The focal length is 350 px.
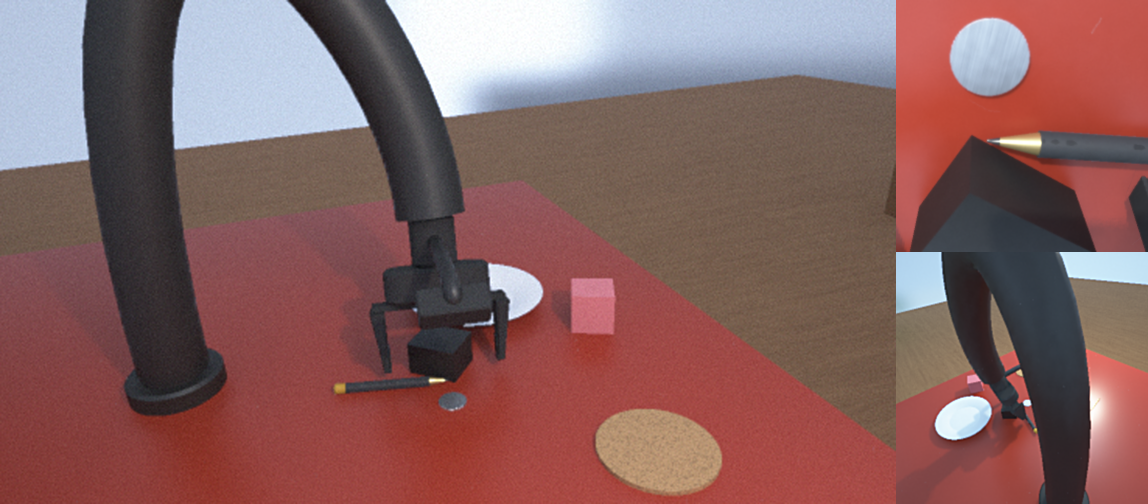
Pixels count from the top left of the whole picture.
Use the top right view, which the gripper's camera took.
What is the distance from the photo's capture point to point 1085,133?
0.127 metres

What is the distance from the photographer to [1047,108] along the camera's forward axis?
0.123m

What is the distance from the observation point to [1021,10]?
0.106 m

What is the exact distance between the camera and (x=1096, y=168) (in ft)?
0.454

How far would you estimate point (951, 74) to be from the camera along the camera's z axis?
0.113 m

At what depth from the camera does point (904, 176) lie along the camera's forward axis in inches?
5.16
